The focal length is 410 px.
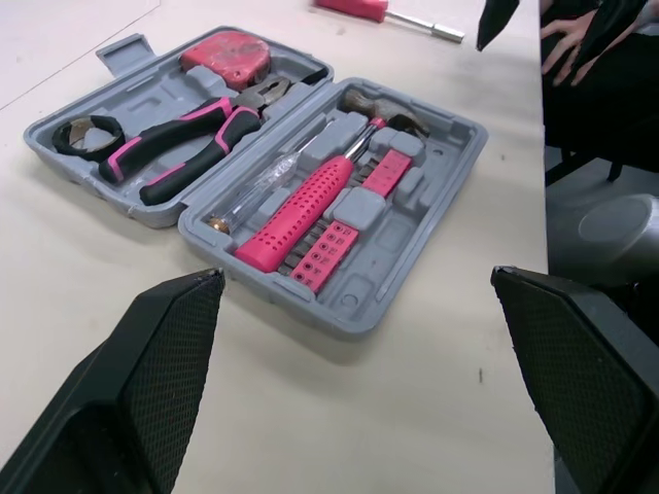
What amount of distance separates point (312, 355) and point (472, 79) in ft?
1.008

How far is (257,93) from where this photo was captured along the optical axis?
0.978 feet

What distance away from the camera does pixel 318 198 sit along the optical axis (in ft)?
0.769

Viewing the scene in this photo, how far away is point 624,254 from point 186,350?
38.3 centimetres

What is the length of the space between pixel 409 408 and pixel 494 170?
7.44 inches

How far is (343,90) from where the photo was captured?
310mm

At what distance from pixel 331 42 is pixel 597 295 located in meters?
0.384

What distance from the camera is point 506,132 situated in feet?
1.066

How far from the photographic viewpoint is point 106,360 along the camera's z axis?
0.061 meters

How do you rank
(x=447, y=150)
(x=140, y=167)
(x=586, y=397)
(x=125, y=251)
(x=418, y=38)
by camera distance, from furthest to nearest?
(x=418, y=38)
(x=447, y=150)
(x=140, y=167)
(x=125, y=251)
(x=586, y=397)

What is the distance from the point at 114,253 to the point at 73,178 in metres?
0.058

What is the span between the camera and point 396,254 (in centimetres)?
22.5

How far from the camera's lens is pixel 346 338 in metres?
0.185

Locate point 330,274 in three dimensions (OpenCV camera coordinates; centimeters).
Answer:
(0.0, 1.4, 20.8)

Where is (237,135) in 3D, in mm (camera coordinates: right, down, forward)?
(-60, -72, 266)

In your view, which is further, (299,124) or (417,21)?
(417,21)

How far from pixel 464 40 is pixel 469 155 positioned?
226 millimetres

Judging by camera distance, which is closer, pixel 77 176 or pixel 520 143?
pixel 77 176

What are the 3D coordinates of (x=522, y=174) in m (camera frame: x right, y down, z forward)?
(0.140, -0.052, 0.293)

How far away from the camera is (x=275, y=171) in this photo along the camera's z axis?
0.249 meters

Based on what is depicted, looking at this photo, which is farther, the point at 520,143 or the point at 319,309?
the point at 520,143

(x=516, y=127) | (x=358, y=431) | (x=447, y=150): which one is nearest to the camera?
(x=358, y=431)

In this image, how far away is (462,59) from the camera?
398mm
